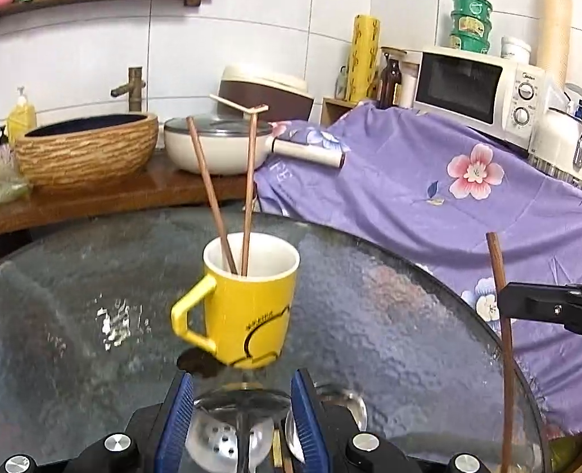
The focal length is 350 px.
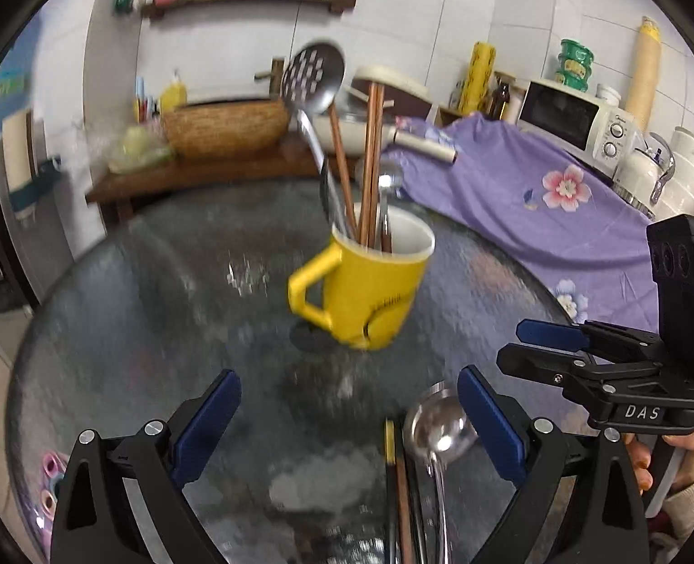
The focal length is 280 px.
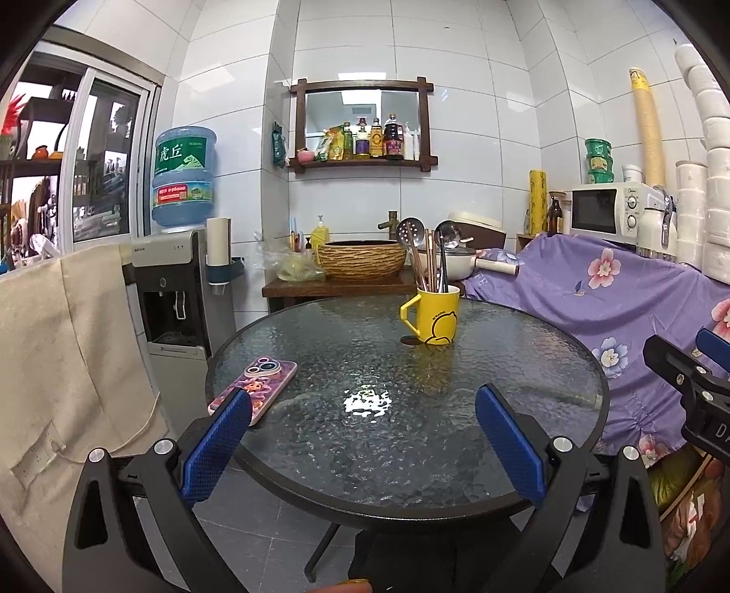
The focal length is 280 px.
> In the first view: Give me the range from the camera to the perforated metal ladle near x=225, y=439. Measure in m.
0.216
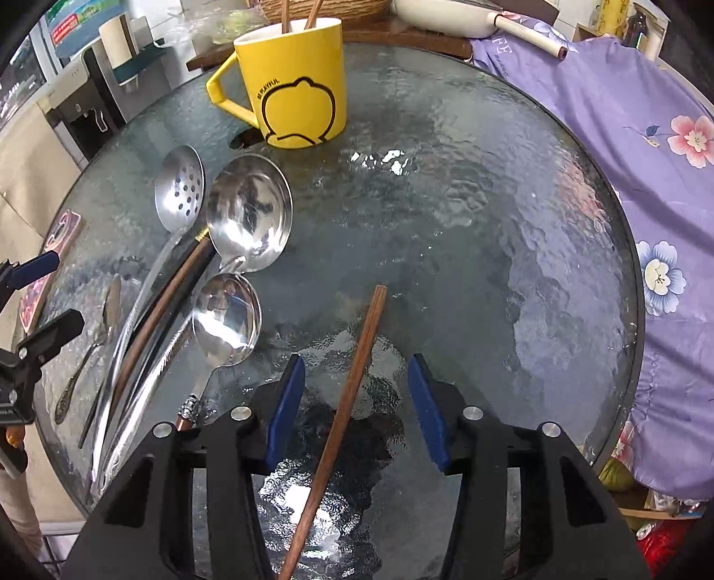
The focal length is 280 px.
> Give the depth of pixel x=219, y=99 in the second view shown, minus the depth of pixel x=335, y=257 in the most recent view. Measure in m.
0.558
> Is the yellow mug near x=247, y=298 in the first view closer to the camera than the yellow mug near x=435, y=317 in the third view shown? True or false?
true
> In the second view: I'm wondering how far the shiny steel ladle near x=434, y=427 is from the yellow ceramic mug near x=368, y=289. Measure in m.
0.111
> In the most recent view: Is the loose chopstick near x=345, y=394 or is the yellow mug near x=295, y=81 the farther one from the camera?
yellow mug
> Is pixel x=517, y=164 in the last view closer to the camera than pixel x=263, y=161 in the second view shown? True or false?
true
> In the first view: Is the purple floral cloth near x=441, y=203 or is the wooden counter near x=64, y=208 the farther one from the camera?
purple floral cloth
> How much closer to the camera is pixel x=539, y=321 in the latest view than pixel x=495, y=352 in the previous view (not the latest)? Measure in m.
0.345
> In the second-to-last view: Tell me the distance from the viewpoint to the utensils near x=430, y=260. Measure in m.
0.583
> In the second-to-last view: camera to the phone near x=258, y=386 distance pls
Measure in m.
0.373
